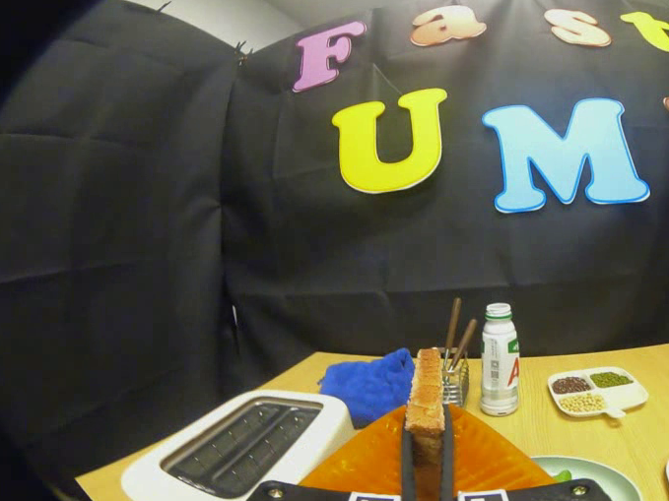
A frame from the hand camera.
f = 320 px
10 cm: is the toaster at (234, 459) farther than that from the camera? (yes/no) yes
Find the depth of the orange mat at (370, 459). 8.6 cm
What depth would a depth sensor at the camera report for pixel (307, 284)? 93.8 cm
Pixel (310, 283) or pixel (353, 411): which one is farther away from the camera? pixel (310, 283)
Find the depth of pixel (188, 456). 18.3 cm
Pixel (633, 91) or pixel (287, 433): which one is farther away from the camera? pixel (633, 91)
